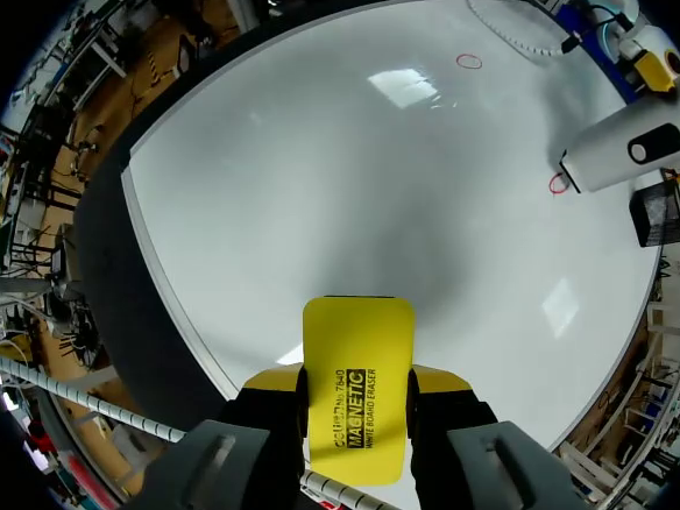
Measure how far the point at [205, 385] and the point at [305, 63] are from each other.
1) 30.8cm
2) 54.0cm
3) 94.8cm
1)
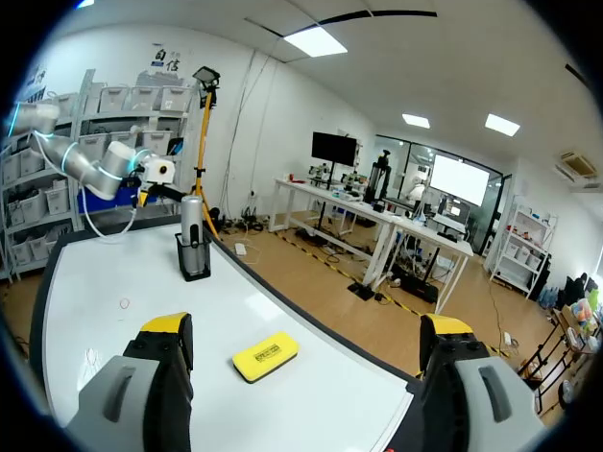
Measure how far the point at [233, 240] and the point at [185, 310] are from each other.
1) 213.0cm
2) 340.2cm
1)
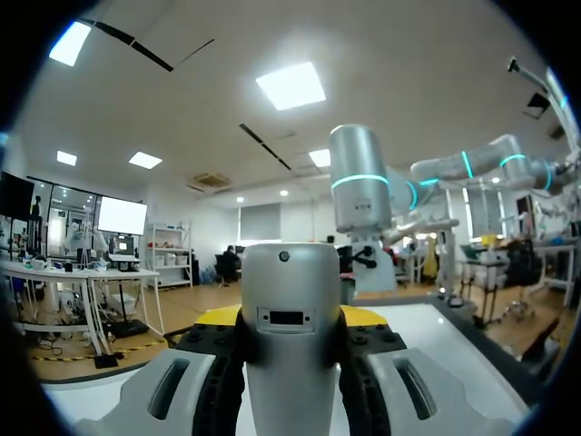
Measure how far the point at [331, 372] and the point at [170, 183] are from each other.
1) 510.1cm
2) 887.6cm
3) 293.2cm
1)
